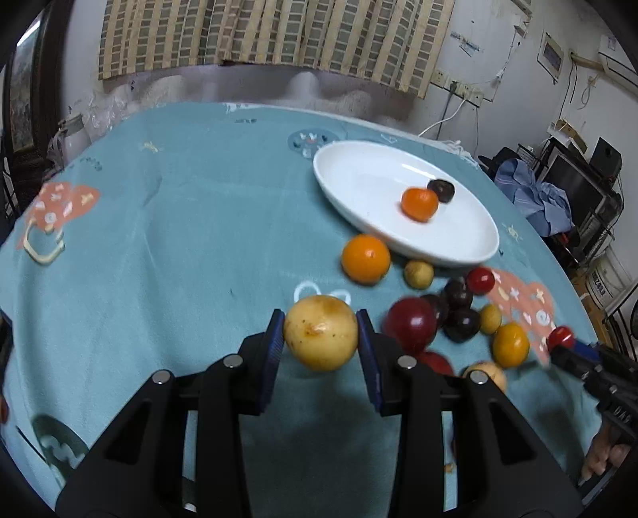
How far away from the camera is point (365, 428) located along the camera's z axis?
11.7 cm

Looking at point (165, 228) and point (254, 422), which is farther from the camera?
point (165, 228)

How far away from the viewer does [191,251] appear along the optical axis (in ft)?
0.589

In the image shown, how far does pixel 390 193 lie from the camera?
0.309m

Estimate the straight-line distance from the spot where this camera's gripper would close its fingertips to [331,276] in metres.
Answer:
0.068

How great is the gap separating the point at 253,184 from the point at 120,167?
7.72 inches

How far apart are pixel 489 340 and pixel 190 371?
24.0 cm

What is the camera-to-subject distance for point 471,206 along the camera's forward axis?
0.316m

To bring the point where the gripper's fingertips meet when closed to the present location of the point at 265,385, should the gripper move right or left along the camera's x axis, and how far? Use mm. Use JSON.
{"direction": "left", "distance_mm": 18}

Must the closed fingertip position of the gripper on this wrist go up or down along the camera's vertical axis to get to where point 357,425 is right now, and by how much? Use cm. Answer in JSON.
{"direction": "down", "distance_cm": 6.8}

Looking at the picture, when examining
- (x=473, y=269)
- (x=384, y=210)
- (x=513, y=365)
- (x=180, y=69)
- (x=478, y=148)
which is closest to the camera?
(x=513, y=365)

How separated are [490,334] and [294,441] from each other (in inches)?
7.57

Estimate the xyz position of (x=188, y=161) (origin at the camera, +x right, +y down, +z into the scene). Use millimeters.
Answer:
(-169, -117, 270)

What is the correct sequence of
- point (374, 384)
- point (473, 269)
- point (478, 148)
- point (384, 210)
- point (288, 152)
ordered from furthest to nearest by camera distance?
point (478, 148)
point (288, 152)
point (384, 210)
point (473, 269)
point (374, 384)

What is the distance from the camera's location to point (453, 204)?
33.4 centimetres

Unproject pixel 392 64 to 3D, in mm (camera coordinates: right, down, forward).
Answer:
(272, -695, 677)

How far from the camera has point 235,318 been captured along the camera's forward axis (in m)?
0.152

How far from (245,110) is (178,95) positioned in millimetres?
675

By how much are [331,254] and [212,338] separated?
0.121m

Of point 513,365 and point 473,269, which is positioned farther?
point 473,269

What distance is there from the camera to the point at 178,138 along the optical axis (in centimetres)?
31.2

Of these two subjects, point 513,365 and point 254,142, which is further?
point 254,142

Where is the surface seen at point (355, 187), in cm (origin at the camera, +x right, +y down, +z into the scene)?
(4.5, -8.1, 29.7)

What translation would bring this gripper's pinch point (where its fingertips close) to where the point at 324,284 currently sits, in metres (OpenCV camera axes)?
(0.005, -0.010, 0.058)

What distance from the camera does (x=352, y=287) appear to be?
19.2 cm

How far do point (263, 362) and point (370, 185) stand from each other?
0.277 meters

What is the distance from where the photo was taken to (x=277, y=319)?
10.8cm
